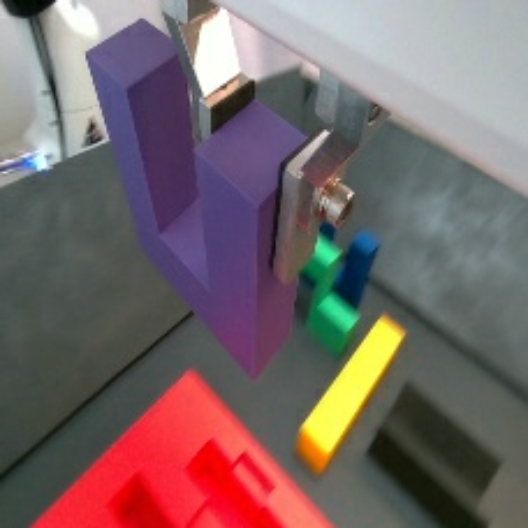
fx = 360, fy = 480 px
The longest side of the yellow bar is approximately 207 mm.
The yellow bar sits 407 mm from the camera.
